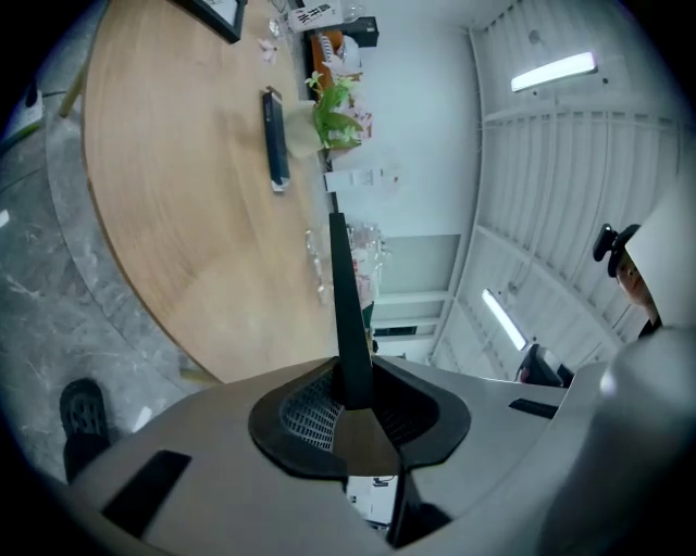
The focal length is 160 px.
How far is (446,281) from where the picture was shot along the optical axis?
11.928ft

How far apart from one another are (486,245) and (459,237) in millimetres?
588

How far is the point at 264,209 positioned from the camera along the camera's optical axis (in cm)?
22.9

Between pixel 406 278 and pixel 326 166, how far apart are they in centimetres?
277.6

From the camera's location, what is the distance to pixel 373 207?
9.207 ft

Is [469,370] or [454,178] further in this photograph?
[469,370]

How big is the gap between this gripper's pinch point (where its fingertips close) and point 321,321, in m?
0.404

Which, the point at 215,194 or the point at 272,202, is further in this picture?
the point at 272,202

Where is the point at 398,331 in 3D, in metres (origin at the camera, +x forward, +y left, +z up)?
(4.828, -1.418, -1.693)

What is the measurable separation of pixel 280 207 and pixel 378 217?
2.862 m

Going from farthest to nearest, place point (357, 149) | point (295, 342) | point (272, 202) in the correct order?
point (357, 149), point (295, 342), point (272, 202)

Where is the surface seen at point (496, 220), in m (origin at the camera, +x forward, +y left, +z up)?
(2.360, -2.624, 1.020)

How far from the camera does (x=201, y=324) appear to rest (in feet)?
0.384

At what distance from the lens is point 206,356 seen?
0.114 metres

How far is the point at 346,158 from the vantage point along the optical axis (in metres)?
2.369

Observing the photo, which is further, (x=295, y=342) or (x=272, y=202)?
(x=295, y=342)

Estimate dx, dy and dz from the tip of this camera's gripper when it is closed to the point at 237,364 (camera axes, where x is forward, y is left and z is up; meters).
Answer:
(0.043, 0.139, -0.047)

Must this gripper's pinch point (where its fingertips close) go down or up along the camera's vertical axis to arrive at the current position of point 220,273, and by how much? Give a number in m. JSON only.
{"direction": "up", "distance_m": 0.057}

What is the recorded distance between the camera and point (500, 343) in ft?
7.469

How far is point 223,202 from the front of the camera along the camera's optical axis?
0.487 feet

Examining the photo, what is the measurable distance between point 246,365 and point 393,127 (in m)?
3.175

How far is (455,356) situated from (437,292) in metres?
2.087

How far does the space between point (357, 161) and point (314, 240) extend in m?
2.655

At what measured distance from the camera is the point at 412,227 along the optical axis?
2939 millimetres

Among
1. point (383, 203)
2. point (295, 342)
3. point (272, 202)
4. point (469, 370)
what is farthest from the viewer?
point (469, 370)

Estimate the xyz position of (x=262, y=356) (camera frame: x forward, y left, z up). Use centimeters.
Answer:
(20.4, 12.7, -11.4)

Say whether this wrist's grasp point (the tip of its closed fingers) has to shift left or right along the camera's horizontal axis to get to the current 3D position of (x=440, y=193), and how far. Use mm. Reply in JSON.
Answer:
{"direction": "right", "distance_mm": 1554}
